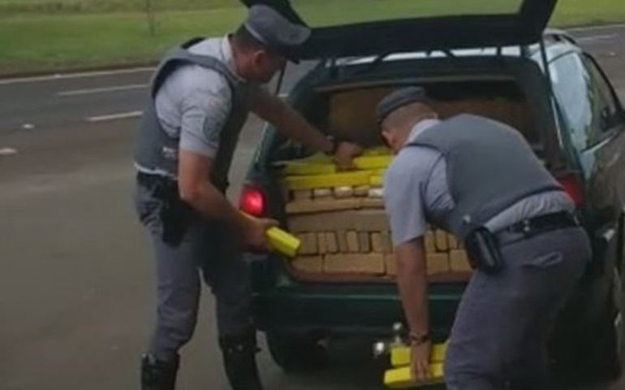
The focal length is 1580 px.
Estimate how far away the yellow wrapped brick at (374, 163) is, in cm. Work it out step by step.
Edge pixels: (352, 163), (390, 161)
Physical size ≈ 16.8 cm
Size in the image = √((390 − 352)² + (163 − 161)²) = 38 px
Depth = focal length × physical size / size in the image = 1580 × 16.8 / 38 = 698.5 cm
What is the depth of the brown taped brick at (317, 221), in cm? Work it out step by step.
Edge pixels: (287, 224), (351, 218)
Physical size ≈ 28.4 cm
Size in the image = √((351 − 287)² + (224 − 218)²) = 64 px
Depth = focal length × physical size / size in the image = 1580 × 28.4 / 64 = 701.1 cm
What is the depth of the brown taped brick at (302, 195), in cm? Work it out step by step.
Edge pixels: (292, 195), (312, 195)
Physical size ≈ 8.9 cm
Size in the image = 312 − 292 = 20 px
Depth = focal length × physical size / size in the image = 1580 × 8.9 / 20 = 703.1 cm
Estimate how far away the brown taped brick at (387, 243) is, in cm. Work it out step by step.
Edge pixels: (385, 230), (388, 253)
Physical size ≈ 9.8 cm
Size in the image = √((388 − 385)² + (253 − 230)²) = 23 px
Depth = focal length × physical size / size in the image = 1580 × 9.8 / 23 = 673.2 cm
